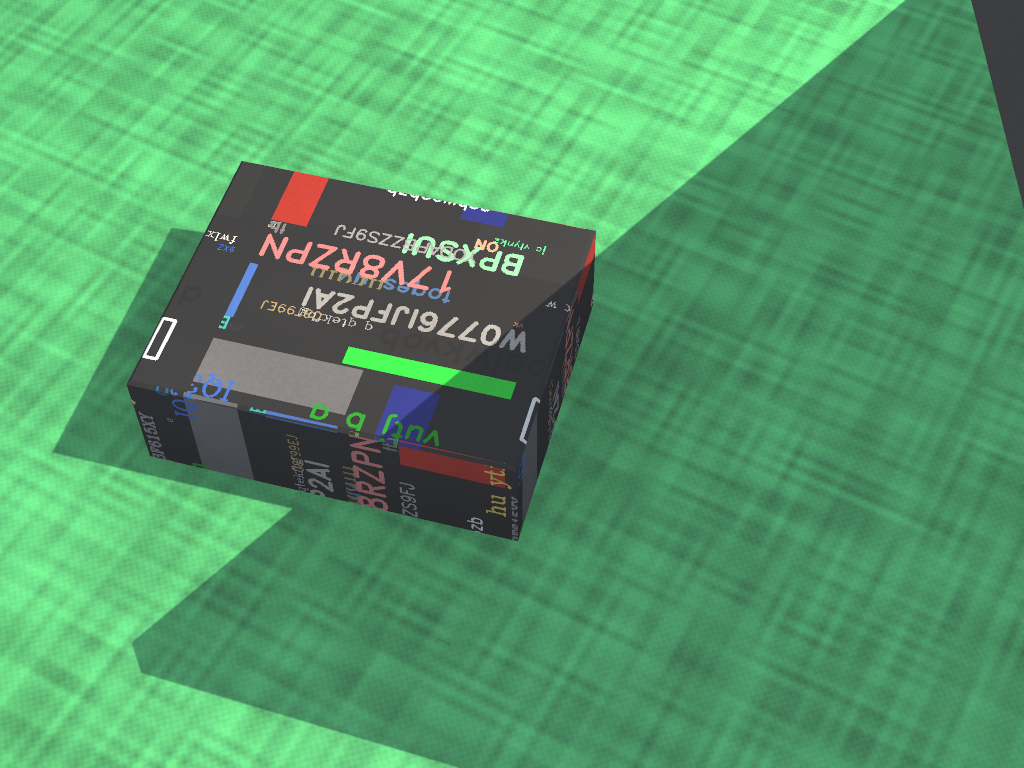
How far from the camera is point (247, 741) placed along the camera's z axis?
0.322 m

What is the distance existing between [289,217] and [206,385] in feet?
0.157

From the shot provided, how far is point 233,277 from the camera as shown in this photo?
35.6 cm

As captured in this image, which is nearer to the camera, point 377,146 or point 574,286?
point 574,286

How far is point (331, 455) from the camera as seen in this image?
13.41 inches

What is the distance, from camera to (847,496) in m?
0.354

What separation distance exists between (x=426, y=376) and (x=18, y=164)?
14.1cm

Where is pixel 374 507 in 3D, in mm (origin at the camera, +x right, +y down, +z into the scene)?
(-29, 26, 352)

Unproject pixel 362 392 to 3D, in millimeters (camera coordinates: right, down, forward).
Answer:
(-30, 2, 338)

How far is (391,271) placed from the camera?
0.357 meters

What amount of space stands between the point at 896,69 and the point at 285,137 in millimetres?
159

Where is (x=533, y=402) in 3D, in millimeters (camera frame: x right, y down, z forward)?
(4, 4, 336)

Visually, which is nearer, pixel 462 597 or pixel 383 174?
pixel 462 597

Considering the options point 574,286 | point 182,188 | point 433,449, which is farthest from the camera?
point 182,188

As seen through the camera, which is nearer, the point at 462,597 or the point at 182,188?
the point at 462,597

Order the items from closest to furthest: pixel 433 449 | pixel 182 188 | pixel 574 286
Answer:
pixel 433 449 < pixel 574 286 < pixel 182 188

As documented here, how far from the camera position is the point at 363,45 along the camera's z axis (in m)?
0.440

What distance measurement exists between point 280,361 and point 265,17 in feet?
0.465

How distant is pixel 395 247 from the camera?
0.361 meters

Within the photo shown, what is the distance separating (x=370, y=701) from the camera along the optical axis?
1.072 ft

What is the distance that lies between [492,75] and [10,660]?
194 millimetres

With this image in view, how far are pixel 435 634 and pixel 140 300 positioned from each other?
11.3cm

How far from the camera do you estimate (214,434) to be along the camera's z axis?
0.347 m
